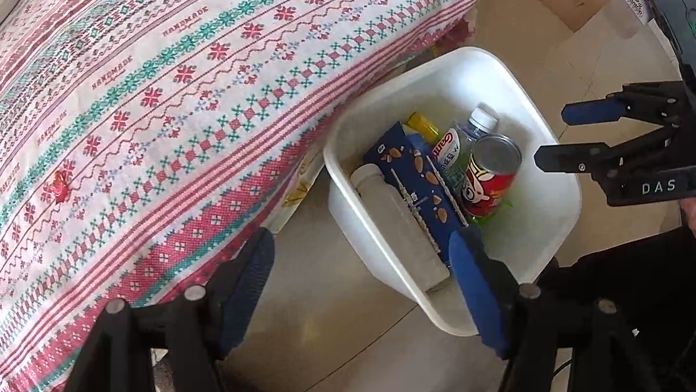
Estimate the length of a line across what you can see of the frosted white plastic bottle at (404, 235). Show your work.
Actual size ~ 16.0 cm
Endpoints: (360, 167), (437, 284)
Size in pixels = sqrt((437 - 360)**2 + (284 - 167)**2) = 140 px
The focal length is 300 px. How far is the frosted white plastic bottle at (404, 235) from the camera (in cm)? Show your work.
Depth = focal length * actual size / size in pixels = 300 * 16.0 / 140 = 34.3 cm
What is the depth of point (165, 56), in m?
0.170
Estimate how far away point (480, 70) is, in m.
0.304
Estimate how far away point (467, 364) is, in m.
0.429
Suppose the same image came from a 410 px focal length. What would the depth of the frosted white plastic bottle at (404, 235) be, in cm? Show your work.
Depth = focal length * actual size / size in pixels = 410 * 16.0 / 140 = 46.9 cm
